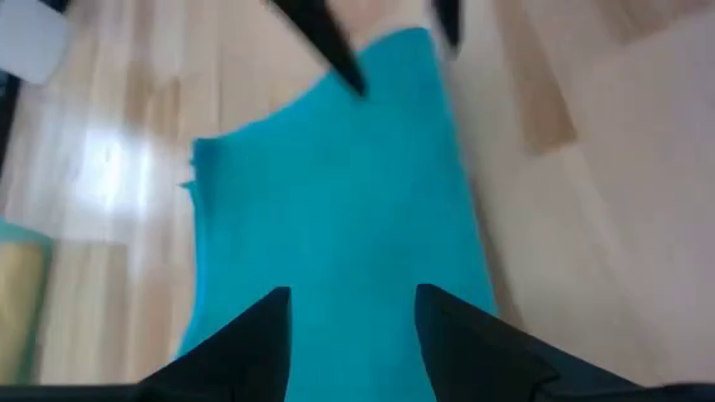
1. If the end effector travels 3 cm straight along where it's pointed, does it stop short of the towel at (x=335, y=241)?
Yes
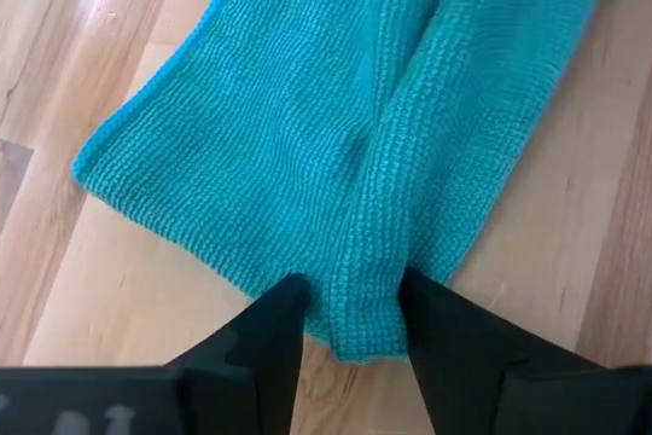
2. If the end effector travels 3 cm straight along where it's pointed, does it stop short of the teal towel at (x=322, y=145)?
No
